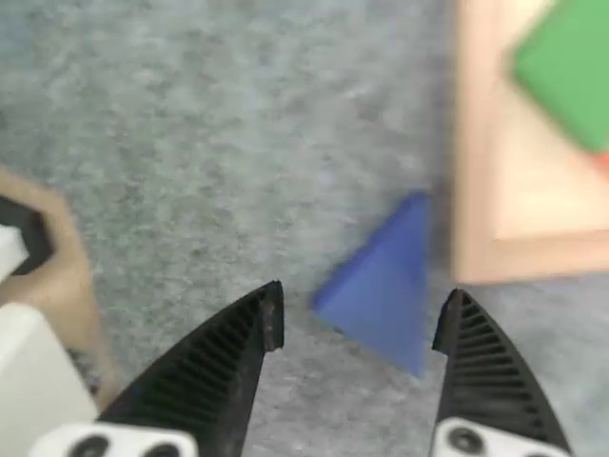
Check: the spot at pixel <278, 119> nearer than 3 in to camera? no
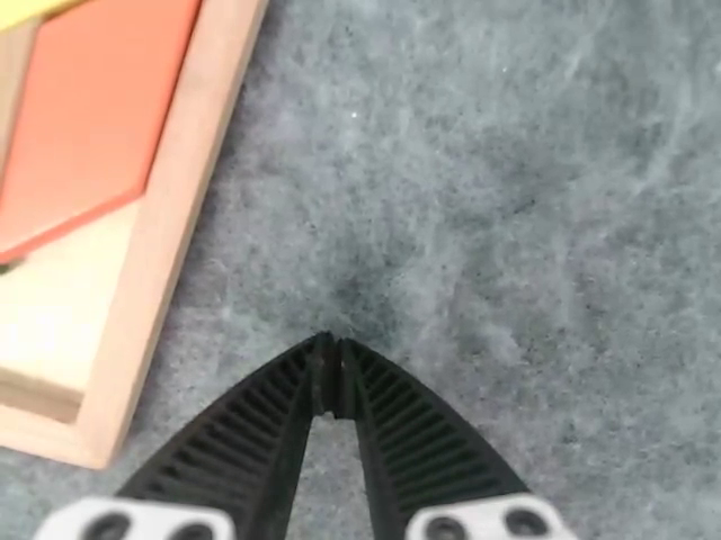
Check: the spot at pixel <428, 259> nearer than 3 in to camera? no
